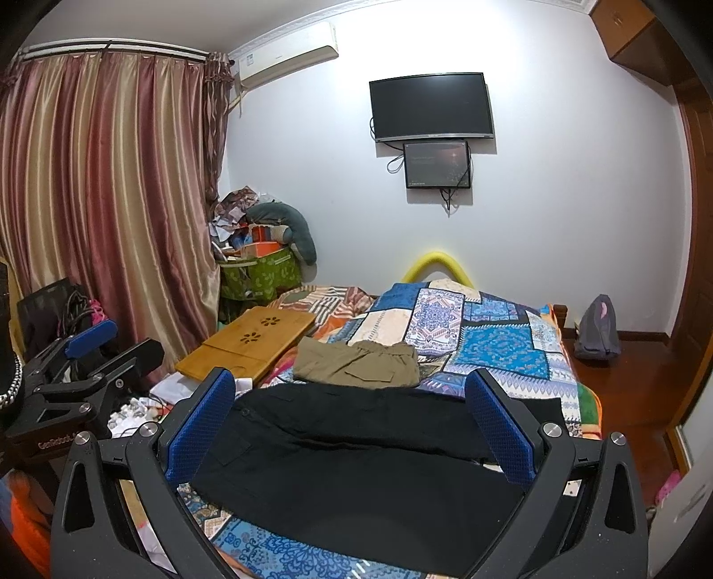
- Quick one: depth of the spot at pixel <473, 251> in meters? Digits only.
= 1.573
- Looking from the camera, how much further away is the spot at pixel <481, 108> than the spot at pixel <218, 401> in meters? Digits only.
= 1.067
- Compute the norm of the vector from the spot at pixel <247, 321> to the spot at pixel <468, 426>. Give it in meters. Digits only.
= 0.925
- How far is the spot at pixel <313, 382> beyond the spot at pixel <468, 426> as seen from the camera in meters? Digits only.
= 0.238
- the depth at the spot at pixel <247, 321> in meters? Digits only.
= 1.080
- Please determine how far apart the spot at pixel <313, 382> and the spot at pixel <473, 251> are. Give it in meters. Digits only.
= 1.359
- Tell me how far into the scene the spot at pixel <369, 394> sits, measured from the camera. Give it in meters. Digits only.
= 0.531
